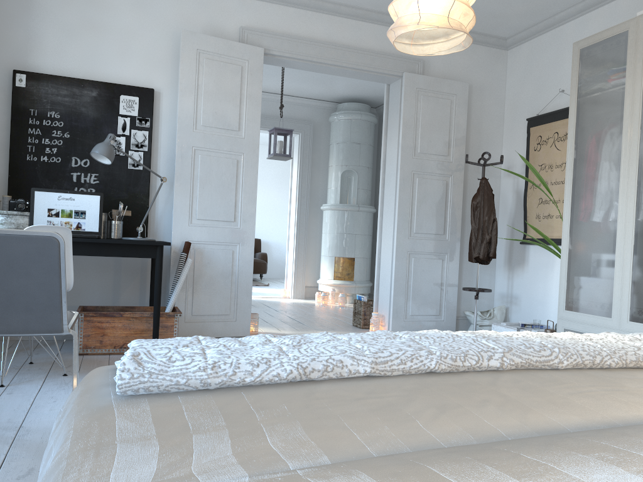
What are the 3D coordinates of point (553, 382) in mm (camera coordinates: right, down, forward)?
(438, 248, 1051)

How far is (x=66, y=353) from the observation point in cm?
365

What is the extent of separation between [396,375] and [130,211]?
3426mm

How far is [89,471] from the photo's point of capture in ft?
2.08

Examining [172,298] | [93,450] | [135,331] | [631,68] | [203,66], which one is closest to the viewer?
[93,450]

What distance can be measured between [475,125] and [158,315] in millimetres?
3411

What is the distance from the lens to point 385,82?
16.8 feet

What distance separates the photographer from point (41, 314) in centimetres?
194

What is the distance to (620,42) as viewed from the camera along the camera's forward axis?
605cm

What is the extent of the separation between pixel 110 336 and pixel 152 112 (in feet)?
5.63

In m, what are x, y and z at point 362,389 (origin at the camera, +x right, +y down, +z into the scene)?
(0.07, 0.24, 0.95)

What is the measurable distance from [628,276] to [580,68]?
434 cm

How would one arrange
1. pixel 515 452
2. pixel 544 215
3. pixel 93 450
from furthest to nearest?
pixel 544 215, pixel 93 450, pixel 515 452

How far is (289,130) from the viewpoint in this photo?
6.05m

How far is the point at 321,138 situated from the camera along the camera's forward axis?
796cm

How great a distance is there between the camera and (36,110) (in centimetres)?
395

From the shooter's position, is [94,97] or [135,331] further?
[94,97]

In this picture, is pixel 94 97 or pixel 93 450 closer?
pixel 93 450

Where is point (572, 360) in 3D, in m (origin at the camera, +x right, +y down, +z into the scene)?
(0.53, 0.23, 1.17)

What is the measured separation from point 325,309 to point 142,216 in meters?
3.05

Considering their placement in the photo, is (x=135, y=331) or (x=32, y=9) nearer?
(x=135, y=331)

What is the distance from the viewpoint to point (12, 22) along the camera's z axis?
3.93m

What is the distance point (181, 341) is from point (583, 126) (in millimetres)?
6146
